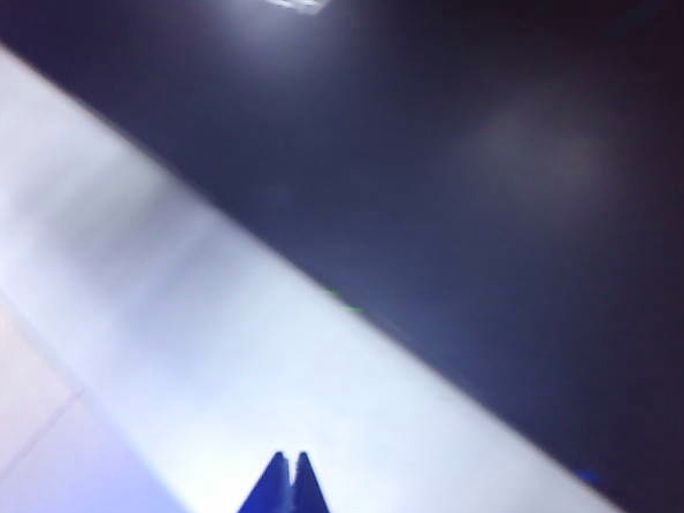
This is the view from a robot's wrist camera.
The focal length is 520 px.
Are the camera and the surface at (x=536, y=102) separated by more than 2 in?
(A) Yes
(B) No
A
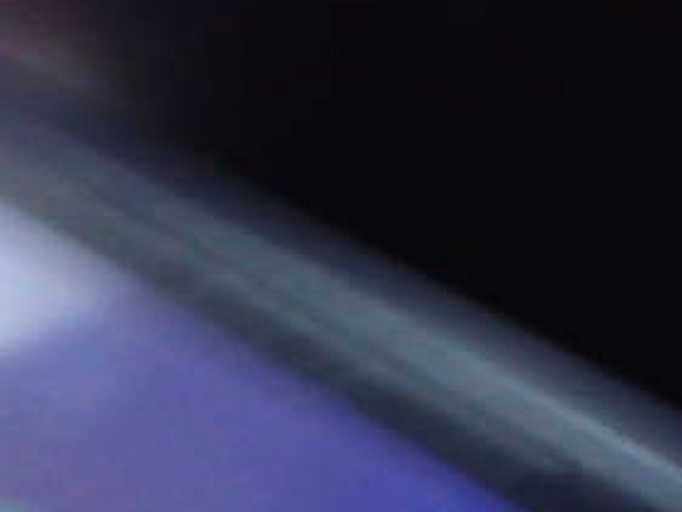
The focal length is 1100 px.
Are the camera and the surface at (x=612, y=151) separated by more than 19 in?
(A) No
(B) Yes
A
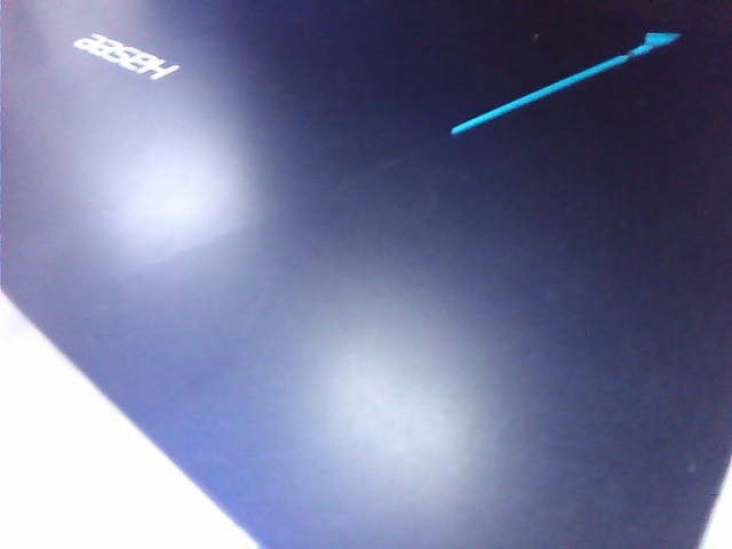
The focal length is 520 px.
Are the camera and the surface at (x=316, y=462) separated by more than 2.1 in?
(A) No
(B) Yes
B
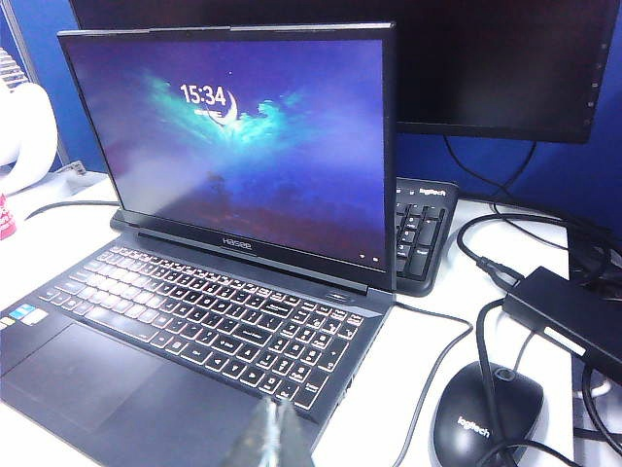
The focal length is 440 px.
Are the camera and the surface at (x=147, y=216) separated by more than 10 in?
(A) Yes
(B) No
A
